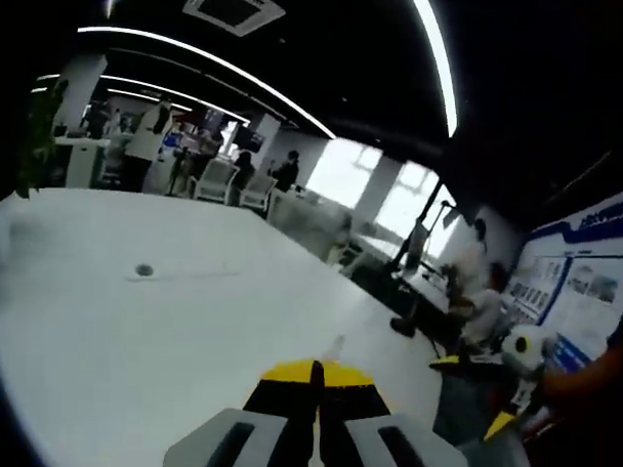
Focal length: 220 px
(1) How far do you reckon the point at x=388, y=388 is from the point at x=270, y=261?
A) 84.7 centimetres B) 48.2 centimetres
Solution: B) 48.2 centimetres
(2) Tell me how much more distant the point at x=248, y=264 is than the point at x=302, y=370.
A) 48.5 centimetres B) 93.6 centimetres C) 180.8 centimetres D) 25.1 centimetres
Solution: A) 48.5 centimetres
(3) In three-dimensional space, how far apart are the point at x=177, y=99 and the point at x=248, y=264?
A) 129.5 centimetres B) 280.6 centimetres C) 1317.9 centimetres D) 608.2 centimetres
Solution: D) 608.2 centimetres
(4) Which one's nearer, the point at x=270, y=261 or the point at x=362, y=271?
A) the point at x=270, y=261 B) the point at x=362, y=271
Solution: A) the point at x=270, y=261
(5) Distance between the point at x=302, y=370 and the point at x=362, y=271 please
A) 131.7 centimetres B) 210.1 centimetres
Solution: B) 210.1 centimetres
(6) Please report the distance between the lens and the point at x=177, y=99.
A) 407.2 centimetres B) 212.6 centimetres C) 779.9 centimetres
Solution: A) 407.2 centimetres
(7) In this picture, how far from the camera is the point at x=137, y=199?
A) 28.9 centimetres B) 125.2 centimetres C) 60.1 centimetres D) 260.8 centimetres
Solution: C) 60.1 centimetres
